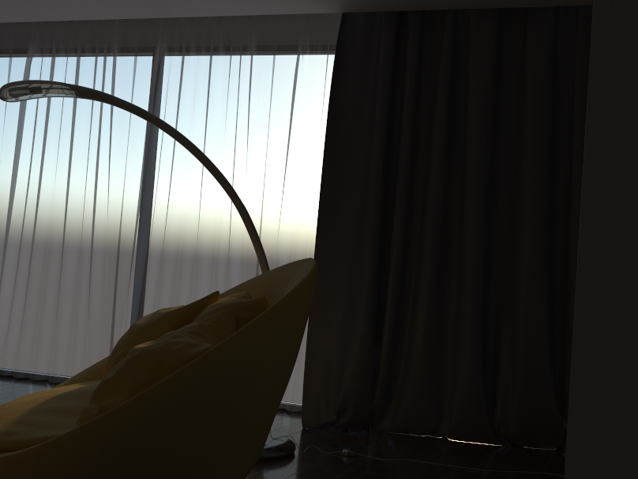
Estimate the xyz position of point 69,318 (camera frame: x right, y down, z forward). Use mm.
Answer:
(-1805, 578, 5370)

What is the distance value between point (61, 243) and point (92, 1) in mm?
1841

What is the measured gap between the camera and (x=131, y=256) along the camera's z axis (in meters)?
5.24

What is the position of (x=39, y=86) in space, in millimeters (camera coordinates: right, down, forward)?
(-1314, -724, 3524)

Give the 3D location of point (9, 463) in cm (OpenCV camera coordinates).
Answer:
(-85, 62, 206)

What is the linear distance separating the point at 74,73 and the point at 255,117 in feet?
5.07

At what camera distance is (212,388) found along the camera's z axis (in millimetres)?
2070

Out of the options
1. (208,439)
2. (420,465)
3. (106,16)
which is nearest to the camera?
(208,439)

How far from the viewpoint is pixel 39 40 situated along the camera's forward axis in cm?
562

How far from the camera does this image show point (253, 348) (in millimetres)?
2150

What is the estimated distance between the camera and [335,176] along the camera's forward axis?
14.1 ft

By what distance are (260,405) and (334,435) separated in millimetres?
1914

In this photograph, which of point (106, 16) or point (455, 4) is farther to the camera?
point (106, 16)

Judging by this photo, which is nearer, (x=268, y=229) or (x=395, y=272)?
(x=395, y=272)

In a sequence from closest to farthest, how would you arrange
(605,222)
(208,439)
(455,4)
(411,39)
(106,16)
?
(605,222), (208,439), (455,4), (411,39), (106,16)

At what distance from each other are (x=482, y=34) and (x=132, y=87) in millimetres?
2644

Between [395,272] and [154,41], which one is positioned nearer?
[395,272]

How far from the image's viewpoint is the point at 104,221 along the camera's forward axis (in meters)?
5.32

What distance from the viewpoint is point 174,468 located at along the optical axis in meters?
2.08

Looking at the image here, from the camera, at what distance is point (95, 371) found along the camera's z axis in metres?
3.26

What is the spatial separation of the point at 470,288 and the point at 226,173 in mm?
1969

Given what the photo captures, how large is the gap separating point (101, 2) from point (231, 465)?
330cm

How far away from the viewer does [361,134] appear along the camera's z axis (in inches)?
169
